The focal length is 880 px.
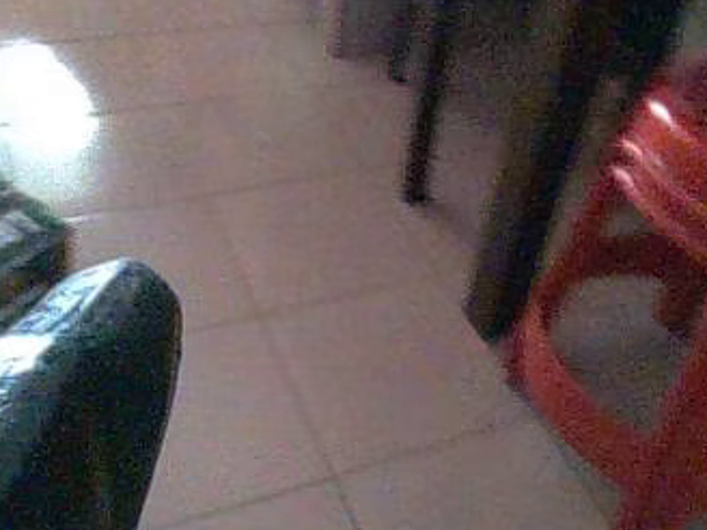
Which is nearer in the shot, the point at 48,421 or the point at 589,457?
the point at 48,421

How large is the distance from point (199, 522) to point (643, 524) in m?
0.471

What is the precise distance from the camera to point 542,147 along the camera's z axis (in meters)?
0.950

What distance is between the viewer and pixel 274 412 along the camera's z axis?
3.436 feet

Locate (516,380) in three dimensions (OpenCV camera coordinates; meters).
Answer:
(0.206, 0.146, 1.101)

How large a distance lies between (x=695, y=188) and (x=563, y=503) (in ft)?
1.353

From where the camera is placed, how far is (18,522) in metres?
0.065

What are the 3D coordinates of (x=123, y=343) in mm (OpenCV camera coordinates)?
(-22, 7, 84)

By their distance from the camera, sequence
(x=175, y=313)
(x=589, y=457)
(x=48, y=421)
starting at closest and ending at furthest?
(x=48, y=421)
(x=175, y=313)
(x=589, y=457)

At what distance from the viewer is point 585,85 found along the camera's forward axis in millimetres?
910

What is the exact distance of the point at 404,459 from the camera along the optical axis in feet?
3.307

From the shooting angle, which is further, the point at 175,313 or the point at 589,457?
the point at 589,457

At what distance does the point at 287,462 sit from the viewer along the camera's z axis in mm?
998

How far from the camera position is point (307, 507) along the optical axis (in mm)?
958

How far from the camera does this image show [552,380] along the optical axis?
942 millimetres

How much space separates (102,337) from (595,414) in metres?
0.874

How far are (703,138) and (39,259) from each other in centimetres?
74.5

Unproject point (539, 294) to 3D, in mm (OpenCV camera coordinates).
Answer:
(219, 34, 1017)

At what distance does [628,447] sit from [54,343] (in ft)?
2.875

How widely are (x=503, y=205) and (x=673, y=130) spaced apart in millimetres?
302

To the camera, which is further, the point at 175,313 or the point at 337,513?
the point at 337,513

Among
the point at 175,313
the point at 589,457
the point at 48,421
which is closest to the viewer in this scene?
the point at 48,421

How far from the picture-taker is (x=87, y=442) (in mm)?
76
